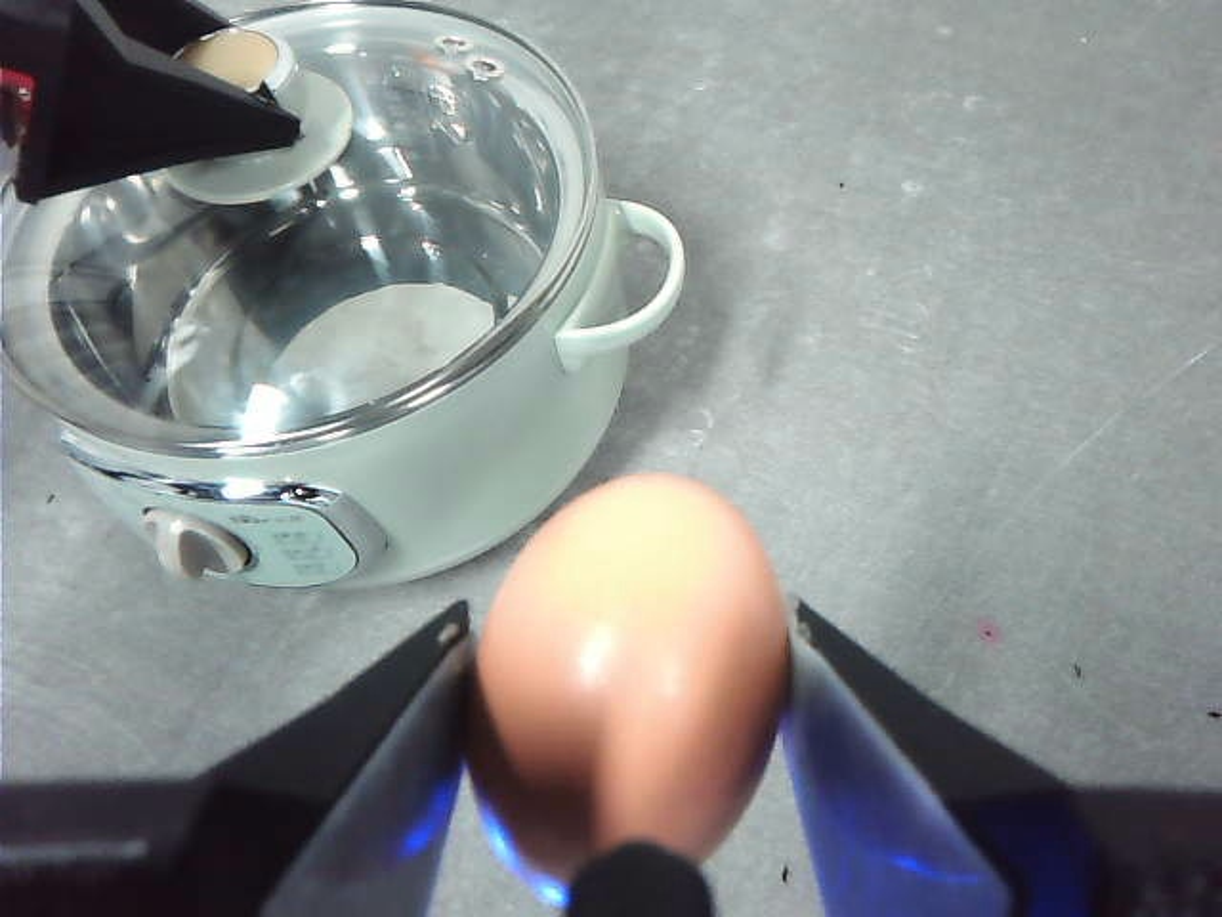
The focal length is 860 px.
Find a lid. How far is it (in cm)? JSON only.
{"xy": [403, 213], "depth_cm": 44.3}
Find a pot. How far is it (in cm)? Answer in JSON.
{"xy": [442, 461], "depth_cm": 31.5}
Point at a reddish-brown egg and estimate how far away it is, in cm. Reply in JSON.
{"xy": [631, 652], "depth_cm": 9.9}
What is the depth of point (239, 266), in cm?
44.2
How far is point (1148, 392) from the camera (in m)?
0.432
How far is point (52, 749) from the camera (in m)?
0.372
